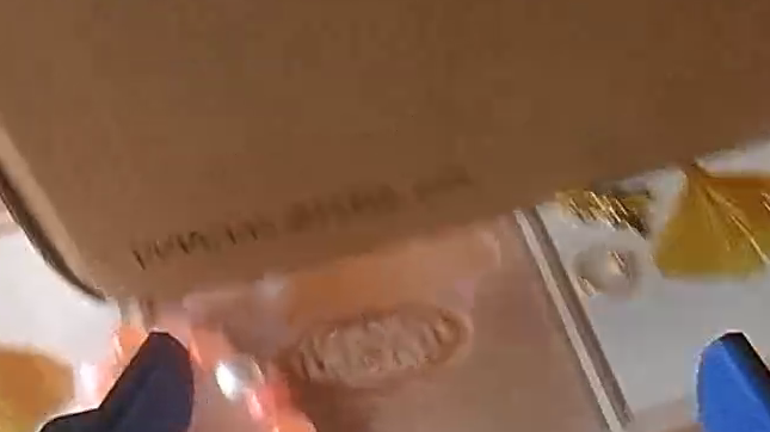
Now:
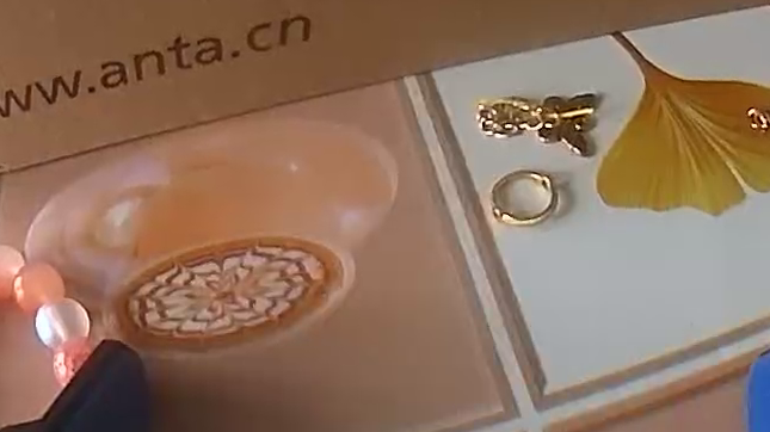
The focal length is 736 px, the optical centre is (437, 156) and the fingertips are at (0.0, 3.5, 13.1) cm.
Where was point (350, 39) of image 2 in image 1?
[495, 189]
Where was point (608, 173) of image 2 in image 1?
[662, 251]
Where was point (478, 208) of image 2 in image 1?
[567, 281]
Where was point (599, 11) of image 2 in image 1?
[683, 149]
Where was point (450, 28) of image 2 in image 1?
[570, 171]
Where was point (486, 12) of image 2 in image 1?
[598, 158]
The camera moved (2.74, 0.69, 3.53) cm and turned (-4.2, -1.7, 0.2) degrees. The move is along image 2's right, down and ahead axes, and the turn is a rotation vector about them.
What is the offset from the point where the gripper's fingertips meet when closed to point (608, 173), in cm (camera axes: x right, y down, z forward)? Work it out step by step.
In image 1: (662, 251)
Lens distortion: too large to triangulate
Estimated depth: about 13.6 cm
Right of the camera = (x - centre x) * depth / focal length = (608 - 437) * 13.6 / 736 = 3.2 cm
Down from the camera = (y - centre y) * depth / focal length = (173 - 156) * 13.6 / 736 = 0.3 cm
From the fingertips = (right, down, depth) - fingertips = (3.2, 0.3, 13.6) - (0.0, 3.5, 13.1) = (3.2, -3.2, 0.5) cm
Between the fingers? no
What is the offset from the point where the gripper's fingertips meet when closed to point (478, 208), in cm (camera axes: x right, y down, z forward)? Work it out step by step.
In image 1: (567, 281)
Lens distortion: small
Corrected for the turn = (567, 281) rotated by (4.2, 1.7, -0.2) degrees = (589, 226)
Disparity in x = 589 - 478 = 111 px
Pixels from centre = 589 - 437 = 152 px
Depth = (focal length * move right - pixels from centre * move ahead) / disparity = (736 * 2.74 - 152 * 3.53) / 111 = (2016.64 - 536.56) / 111 = 1480.08 / 111 = 13.3 cm
Right of the camera = (x - centre x) * depth / focal length = (478 - 437) * 13.3 / 736 = 0.7 cm
Down from the camera = (y - centre y) * depth / focal length = (208 - 156) * 13.3 / 736 = 0.9 cm
From the fingertips = (right, down, depth) - fingertips = (0.7, 0.9, 13.3) - (0.0, 3.5, 13.1) = (0.7, -2.6, 0.2) cm
Between the fingers? no
